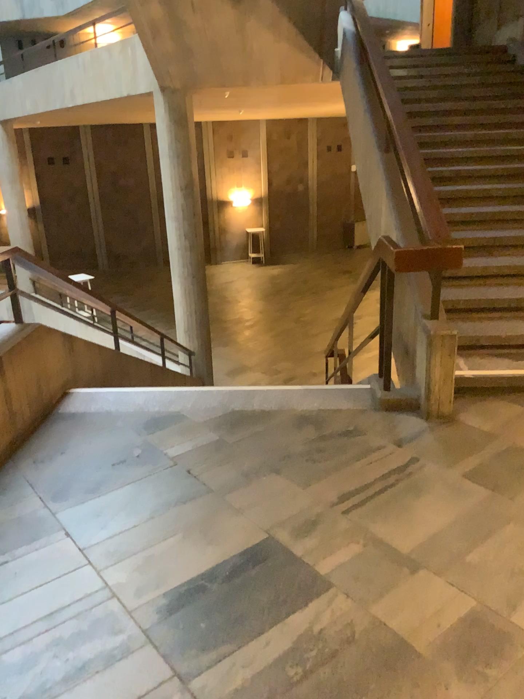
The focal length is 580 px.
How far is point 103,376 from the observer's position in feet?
13.5

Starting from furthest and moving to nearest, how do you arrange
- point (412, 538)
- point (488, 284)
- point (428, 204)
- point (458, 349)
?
point (488, 284), point (458, 349), point (428, 204), point (412, 538)

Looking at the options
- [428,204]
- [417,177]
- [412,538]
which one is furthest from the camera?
[417,177]

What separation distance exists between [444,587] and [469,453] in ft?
3.10

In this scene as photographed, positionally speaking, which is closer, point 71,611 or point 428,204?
point 71,611

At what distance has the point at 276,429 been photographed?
3.12 meters

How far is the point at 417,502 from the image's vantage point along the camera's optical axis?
2.43m

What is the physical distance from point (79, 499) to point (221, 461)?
2.20 feet

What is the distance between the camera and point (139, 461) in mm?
2822

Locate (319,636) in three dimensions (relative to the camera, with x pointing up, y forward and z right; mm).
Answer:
(-908, 1790, 180)

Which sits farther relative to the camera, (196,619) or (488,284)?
(488,284)

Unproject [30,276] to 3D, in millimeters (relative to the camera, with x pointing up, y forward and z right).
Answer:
(402, 3529, -1405)

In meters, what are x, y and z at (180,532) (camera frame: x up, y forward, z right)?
(-0.75, 2.29, -0.32)

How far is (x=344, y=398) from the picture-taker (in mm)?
3408

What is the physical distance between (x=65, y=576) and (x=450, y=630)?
51.9 inches

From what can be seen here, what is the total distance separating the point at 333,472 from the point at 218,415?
86 cm

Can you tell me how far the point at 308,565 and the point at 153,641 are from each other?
602mm

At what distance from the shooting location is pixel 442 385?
3.09 metres

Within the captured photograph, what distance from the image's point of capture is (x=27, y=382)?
3139 millimetres

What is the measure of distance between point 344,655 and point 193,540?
0.74m

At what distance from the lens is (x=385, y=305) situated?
10.4ft

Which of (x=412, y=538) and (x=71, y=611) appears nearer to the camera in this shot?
(x=71, y=611)

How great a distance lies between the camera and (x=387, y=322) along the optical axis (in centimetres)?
319
